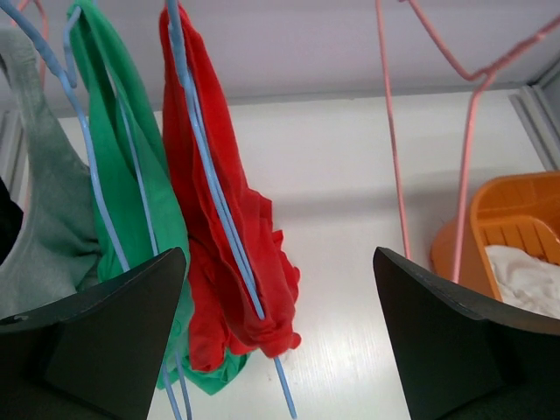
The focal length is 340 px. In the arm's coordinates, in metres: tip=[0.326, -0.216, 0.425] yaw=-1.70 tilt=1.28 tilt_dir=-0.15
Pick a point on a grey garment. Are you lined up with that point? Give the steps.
Grey garment: pixel (51, 262)
Spot straight below the gripper: (272, 298)
Offset right in the image ≈ -0.198 m
Offset up in the image ≈ 0.037 m
Image right, in the arm's axes = (cos(yaw), sin(yaw)) = (cos(-1.70), sin(-1.70)) = (-0.129, -0.992)
Image up, in the arm's axes = (-sin(yaw), cos(yaw)) = (0.992, -0.129)
Move = offset right × image right + offset up × image up = -0.198 × (-0.129, -0.992) + 0.037 × (0.992, -0.129) = (0.062, 0.192) m
Target = tip + move = (0.326, -0.216) + (0.062, 0.192) = (0.388, -0.024) m
Distance to move = √(0.062² + 0.192²) = 0.202 m
Lined up (within 0.02 m)? 0.202 ≥ 0.02, so no
